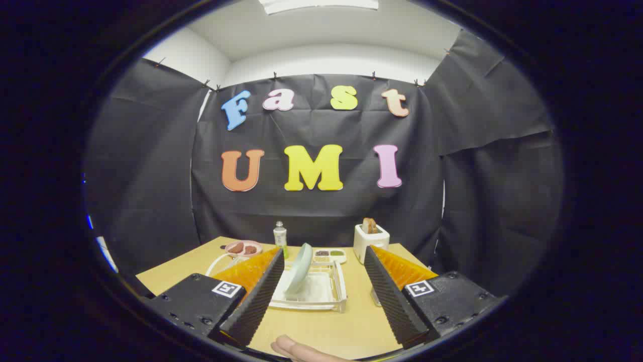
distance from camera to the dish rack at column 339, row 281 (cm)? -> 37.6
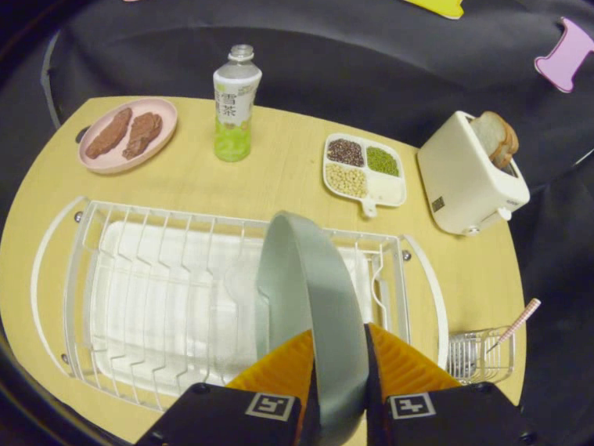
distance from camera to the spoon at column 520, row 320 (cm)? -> 20.4
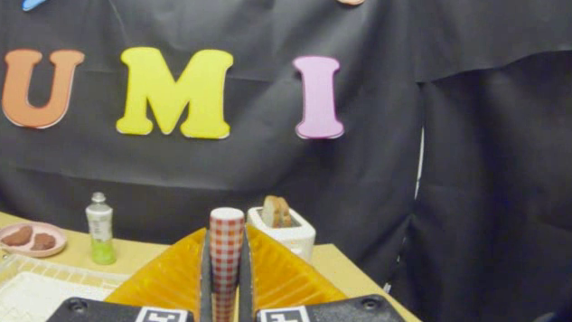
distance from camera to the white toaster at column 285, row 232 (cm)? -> 59.1
